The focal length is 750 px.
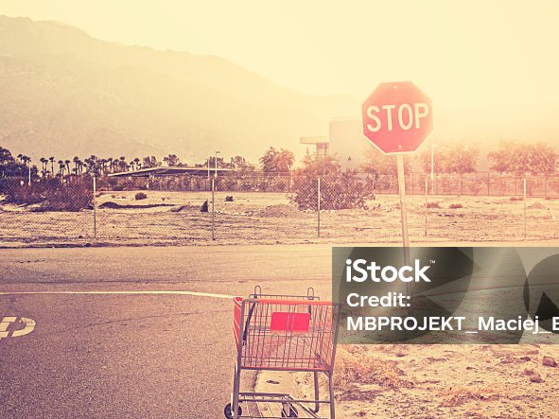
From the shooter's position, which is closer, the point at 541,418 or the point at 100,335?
the point at 541,418

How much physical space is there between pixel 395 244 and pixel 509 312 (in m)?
14.7

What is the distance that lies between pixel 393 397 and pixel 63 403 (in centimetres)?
322

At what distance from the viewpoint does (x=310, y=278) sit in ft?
53.3

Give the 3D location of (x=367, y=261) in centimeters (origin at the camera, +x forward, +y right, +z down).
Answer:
(2064, 237, 140)

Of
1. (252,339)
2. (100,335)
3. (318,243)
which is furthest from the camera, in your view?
(318,243)

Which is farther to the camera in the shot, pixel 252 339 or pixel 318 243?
pixel 318 243

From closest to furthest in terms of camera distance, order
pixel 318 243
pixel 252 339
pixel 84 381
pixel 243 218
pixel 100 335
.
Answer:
pixel 252 339 < pixel 84 381 < pixel 100 335 < pixel 318 243 < pixel 243 218

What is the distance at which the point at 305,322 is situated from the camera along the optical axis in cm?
595

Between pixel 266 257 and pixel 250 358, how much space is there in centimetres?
1467

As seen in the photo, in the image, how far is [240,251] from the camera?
77.5ft

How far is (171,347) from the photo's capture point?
9719 millimetres

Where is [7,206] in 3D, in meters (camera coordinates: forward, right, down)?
(49.97, -18.37, -0.18)

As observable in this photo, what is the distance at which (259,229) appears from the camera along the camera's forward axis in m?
33.2

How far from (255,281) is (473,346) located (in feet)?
22.6

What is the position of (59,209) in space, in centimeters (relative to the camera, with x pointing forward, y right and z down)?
(4592, -1360, 1)

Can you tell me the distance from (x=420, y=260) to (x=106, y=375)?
13465 millimetres

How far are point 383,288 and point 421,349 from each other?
17.9 ft

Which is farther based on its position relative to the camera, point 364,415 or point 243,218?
point 243,218

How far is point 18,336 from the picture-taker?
10329 millimetres

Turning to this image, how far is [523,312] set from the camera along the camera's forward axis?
1201cm

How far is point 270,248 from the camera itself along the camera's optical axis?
24505 millimetres

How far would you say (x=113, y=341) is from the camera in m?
10.0
